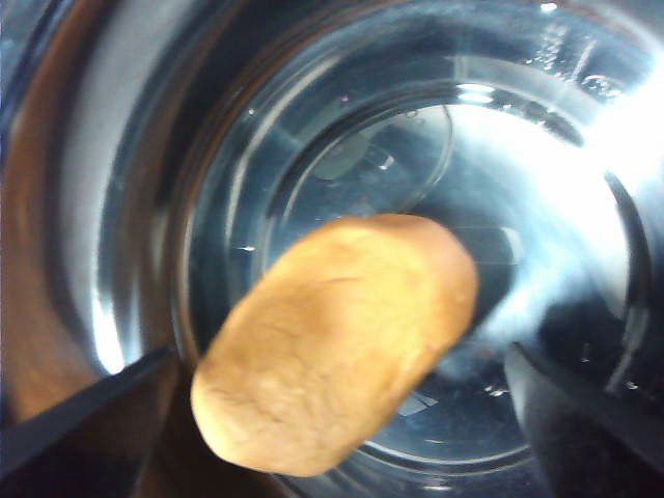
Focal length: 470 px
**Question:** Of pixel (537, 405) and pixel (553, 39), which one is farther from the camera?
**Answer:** pixel (553, 39)

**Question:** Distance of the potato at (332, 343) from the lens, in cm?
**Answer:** 10.8

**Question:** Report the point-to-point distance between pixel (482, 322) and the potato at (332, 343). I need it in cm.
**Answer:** 6.5

